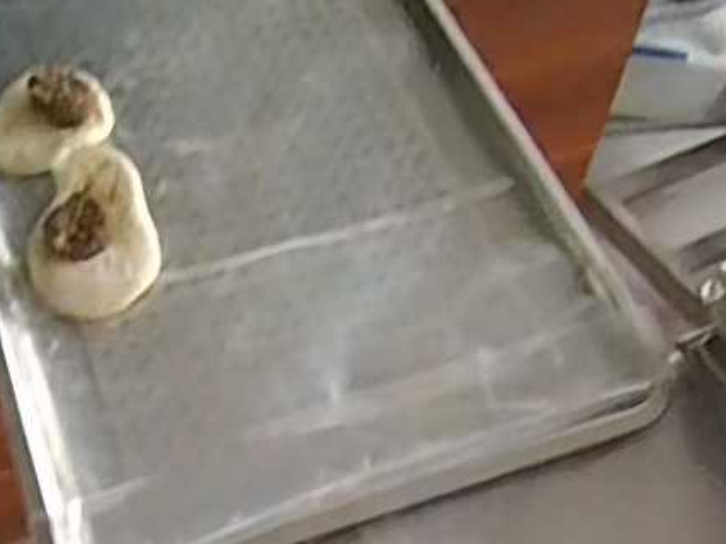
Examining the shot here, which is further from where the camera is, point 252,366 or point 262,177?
point 262,177

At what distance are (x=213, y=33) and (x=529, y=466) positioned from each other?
0.416 metres

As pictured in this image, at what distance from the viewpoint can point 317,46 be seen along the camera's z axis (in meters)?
0.820

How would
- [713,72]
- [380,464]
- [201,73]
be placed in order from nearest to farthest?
[380,464], [201,73], [713,72]

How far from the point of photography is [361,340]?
671mm

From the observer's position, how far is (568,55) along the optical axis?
1172 mm

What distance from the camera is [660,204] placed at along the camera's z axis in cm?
186.2

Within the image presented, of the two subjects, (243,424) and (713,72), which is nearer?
(243,424)

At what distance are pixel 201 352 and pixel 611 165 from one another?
131.9 centimetres

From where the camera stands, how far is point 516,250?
28.52 inches

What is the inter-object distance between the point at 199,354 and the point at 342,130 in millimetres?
223

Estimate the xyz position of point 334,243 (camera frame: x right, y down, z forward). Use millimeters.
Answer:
(-21, -19, 710)

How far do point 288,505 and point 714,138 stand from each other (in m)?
1.357

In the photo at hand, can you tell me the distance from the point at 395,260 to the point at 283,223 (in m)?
0.081

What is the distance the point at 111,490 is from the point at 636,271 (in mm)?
1175

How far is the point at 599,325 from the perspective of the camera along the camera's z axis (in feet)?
2.260

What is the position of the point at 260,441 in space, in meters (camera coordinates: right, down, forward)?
(-0.062, 0.101, 0.618)

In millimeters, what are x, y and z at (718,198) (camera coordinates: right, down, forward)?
(582, -120, 1801)

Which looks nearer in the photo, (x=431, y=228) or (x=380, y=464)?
(x=380, y=464)

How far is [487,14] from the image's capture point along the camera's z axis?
45.00 inches

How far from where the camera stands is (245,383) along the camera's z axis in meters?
0.640

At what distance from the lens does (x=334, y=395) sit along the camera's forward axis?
2.107ft

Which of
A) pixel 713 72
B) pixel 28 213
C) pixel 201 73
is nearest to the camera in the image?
pixel 28 213
